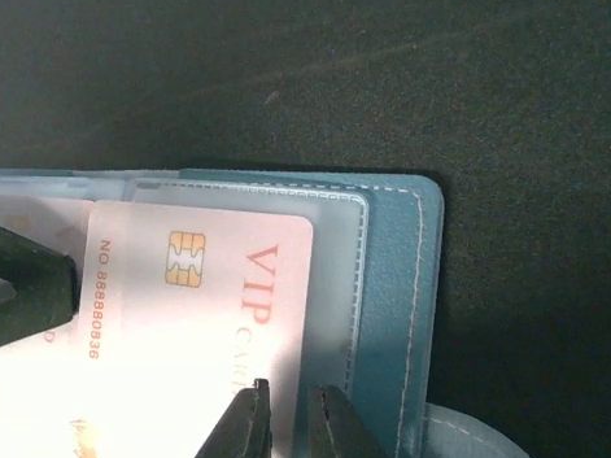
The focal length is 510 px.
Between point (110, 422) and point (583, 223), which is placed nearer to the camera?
point (583, 223)

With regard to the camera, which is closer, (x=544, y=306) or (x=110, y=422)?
(x=544, y=306)

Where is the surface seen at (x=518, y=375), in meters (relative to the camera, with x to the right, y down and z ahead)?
(0.036, 0.025, 0.088)

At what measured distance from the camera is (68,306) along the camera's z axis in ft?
0.385

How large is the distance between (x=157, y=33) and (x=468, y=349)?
10.6cm

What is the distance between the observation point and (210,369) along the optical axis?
103 mm

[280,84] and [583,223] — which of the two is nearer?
[583,223]

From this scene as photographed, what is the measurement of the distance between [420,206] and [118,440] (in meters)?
0.082

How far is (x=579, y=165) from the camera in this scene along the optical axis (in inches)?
3.40

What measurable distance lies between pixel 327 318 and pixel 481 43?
0.191ft

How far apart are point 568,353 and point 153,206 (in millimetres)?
86

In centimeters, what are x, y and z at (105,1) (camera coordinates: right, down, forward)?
(-5.6, -6.4, 13.9)

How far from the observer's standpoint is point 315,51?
109 millimetres

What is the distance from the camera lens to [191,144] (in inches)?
4.82

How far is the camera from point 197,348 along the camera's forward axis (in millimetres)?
105

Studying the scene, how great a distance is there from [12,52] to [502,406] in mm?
169

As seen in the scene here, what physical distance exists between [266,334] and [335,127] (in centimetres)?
4.4

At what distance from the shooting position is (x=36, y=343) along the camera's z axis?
0.121m

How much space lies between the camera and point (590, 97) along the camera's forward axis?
86 mm

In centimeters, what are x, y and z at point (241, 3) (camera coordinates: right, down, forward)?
(-1.5, -5.3, 11.8)

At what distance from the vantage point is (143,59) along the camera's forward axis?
0.431ft
